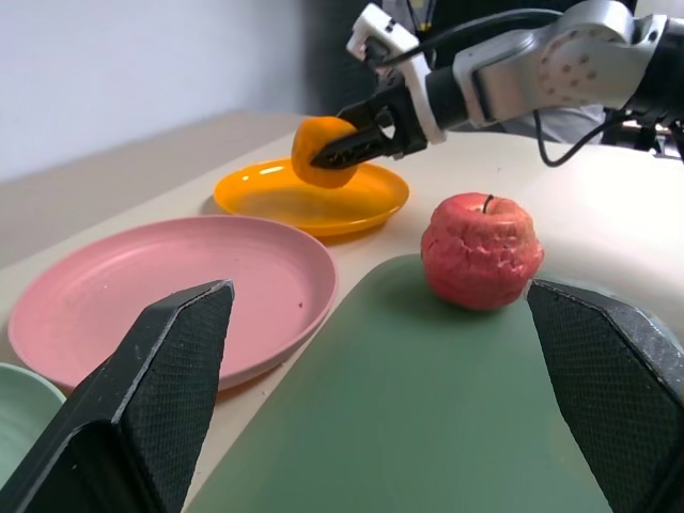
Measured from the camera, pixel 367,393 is 22.1 cm away.
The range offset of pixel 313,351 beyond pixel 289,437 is 5.0 cm.
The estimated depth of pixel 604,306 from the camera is 7.3 cm.
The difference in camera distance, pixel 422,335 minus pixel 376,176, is -20.9 cm.
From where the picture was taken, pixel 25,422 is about 18.3 cm away.
